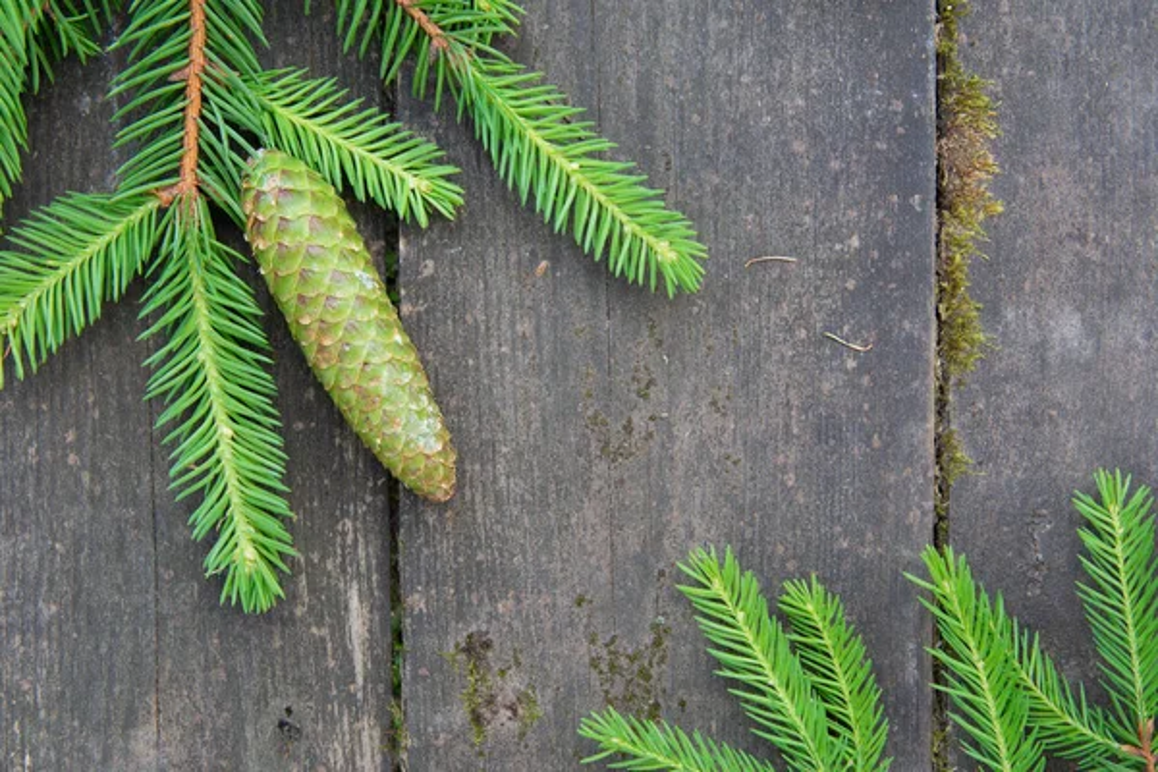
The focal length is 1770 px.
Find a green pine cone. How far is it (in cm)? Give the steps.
Location: (346, 321)
Opposite edges: (257, 155), (442, 498)
Size in pixels = sqrt((442 - 257)^2 + (498 - 155)^2) = 390 px
Actual size ≈ 10.4 cm
Distance = focal length * actual size / size in pixels = 1770 * 10.4 / 390 = 47.2 cm
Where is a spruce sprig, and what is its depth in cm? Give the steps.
Location: (220, 408)
Opposite edges: (182, 207), (255, 608)
Size in pixels = sqrt((255 - 182)^2 + (608 - 207)^2) = 408 px
Actual size ≈ 11.2 cm
Distance = focal length * actual size / size in pixels = 1770 * 11.2 / 408 = 48.6 cm
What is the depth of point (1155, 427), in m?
0.514
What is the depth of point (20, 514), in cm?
50.9
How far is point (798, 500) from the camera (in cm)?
51.3
